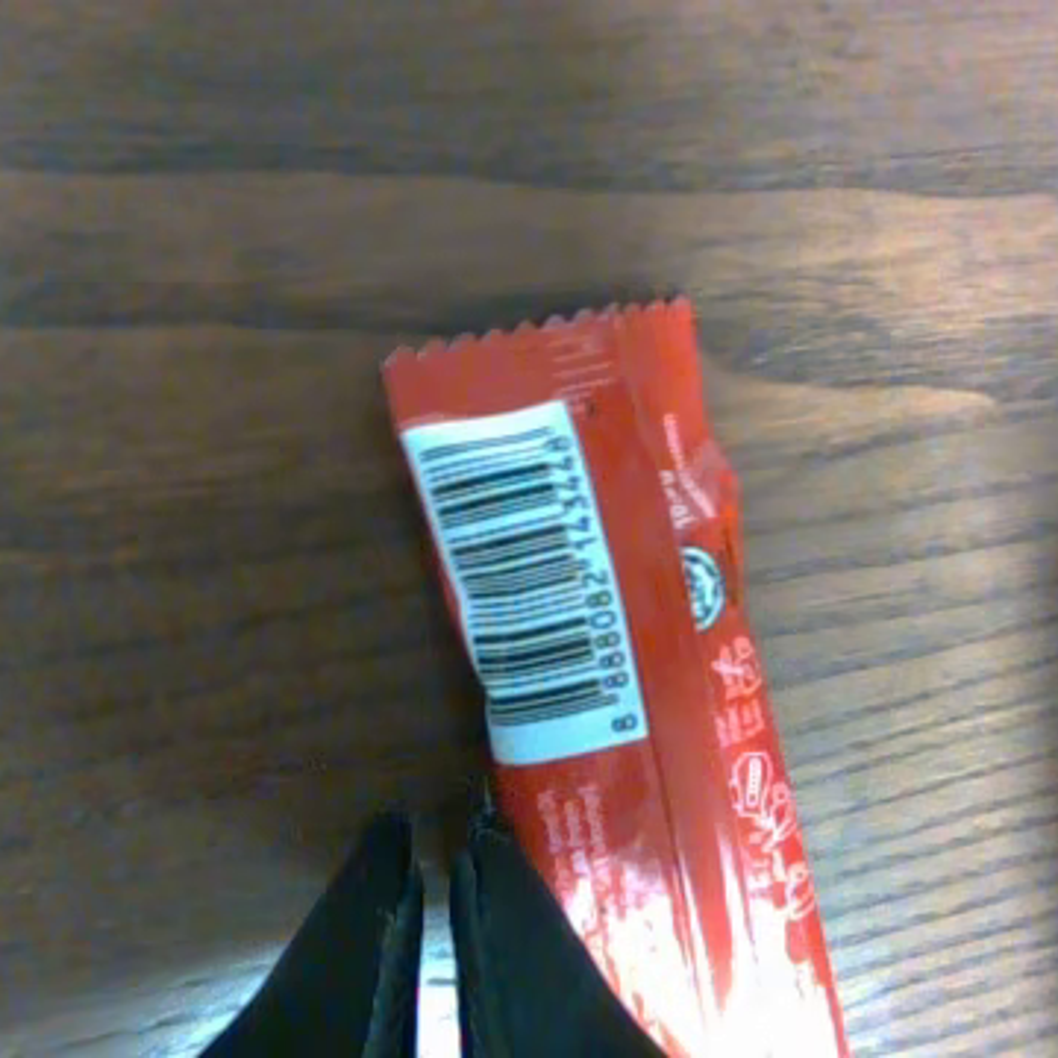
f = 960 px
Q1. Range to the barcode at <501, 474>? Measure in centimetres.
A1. 8.6 centimetres

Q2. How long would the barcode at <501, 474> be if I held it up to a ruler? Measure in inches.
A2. 1.2 inches

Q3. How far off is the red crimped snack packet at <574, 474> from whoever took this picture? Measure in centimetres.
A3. 8.6 centimetres

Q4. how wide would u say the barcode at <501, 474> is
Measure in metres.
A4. 0.014 metres

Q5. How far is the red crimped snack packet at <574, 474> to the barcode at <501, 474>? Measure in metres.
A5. 0.007 metres

